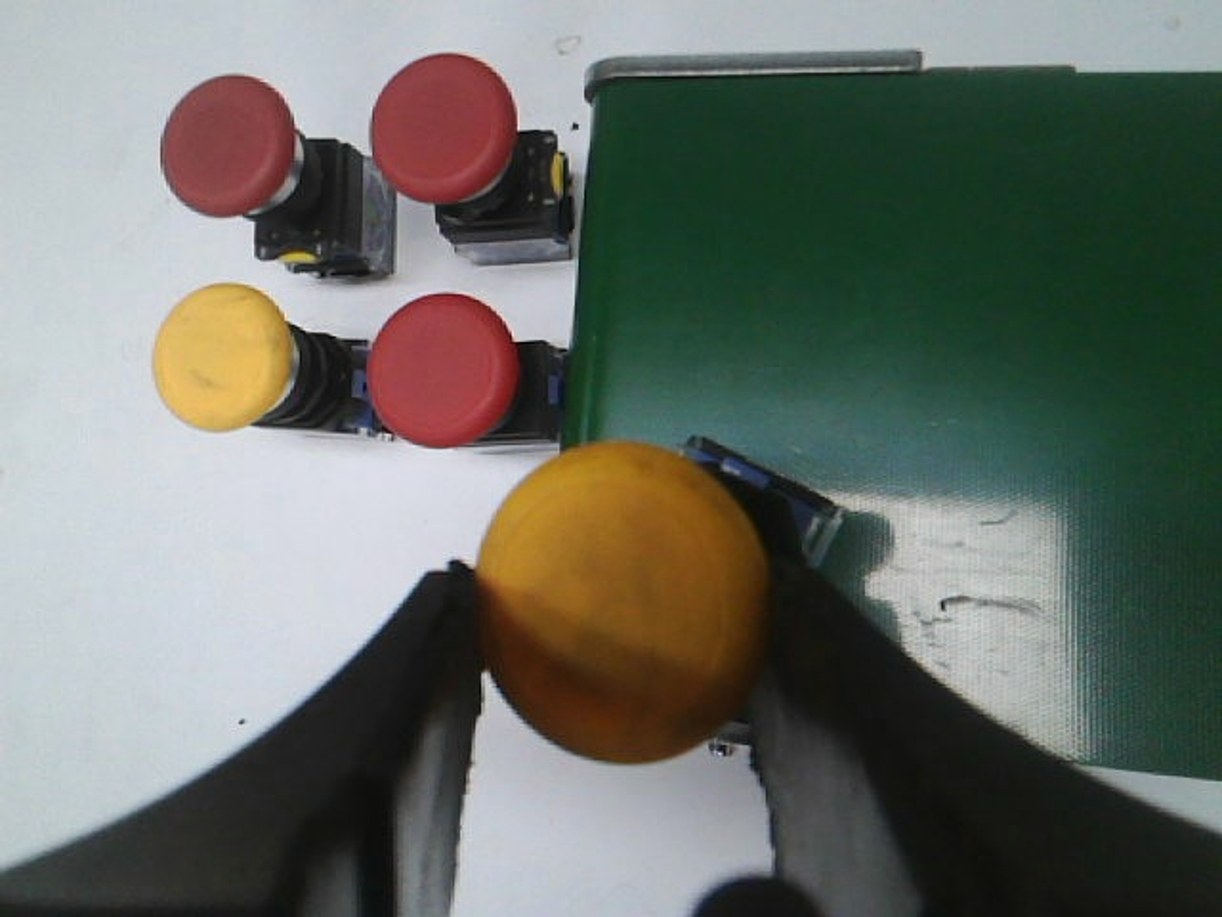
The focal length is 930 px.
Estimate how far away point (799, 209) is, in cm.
21.9
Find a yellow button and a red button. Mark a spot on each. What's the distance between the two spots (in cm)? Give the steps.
Yellow button: at (621, 572), depth: about 11.6 cm
Red button: at (443, 128), depth: about 23.3 cm
Difference in the image plane: about 10.0 cm
Depth difference = 23.3 - 11.6 = 11.7 cm
Distance = sqrt(difference in the image plane^2 + depth difference^2) = sqrt(10.0^2 + 11.7^2) = 15.4 cm
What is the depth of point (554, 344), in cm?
29.9
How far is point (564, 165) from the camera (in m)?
0.274
